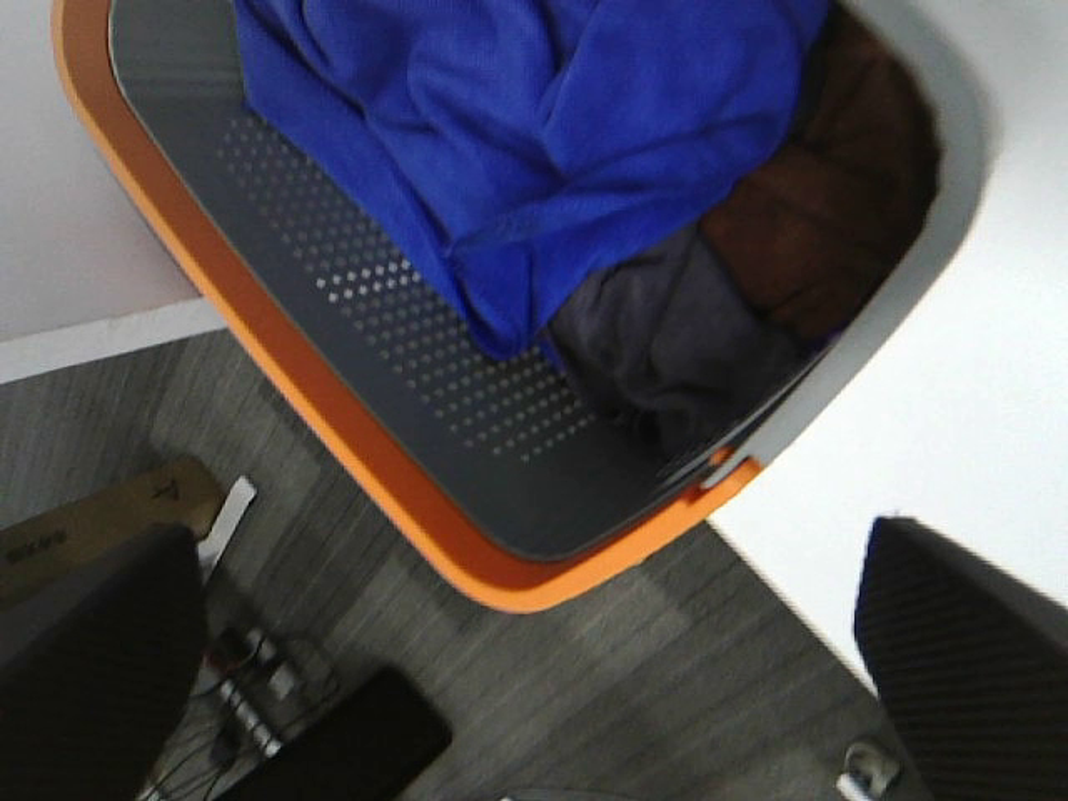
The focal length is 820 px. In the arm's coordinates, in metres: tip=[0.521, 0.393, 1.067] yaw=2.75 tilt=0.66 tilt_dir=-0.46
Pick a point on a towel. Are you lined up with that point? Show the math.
Towel: pixel (501, 134)
Where the gripper would land if it went straight down: (832, 360)
Error right in the picture ≈ -0.206 m
Error up in the picture ≈ 0.047 m
Picture right, in the arm's axes = (cos(yaw), sin(yaw)) = (cos(2.75), sin(2.75)) = (-0.924, 0.382)
Picture up, in the arm's axes = (-sin(yaw), cos(yaw)) = (-0.382, -0.924)
Move = error right · picture right + error up · picture up = -0.206 · (-0.924, 0.382) + 0.047 · (-0.382, -0.924) = (0.172, -0.122) m
New position = tip + move = (0.521, 0.393) + (0.172, -0.122) = (0.693, 0.271) m
Distance to move = √(0.172² + (-0.122)²) = 0.211 m
Lined up (within 0.02 m)? 0.211 ≥ 0.02, so no
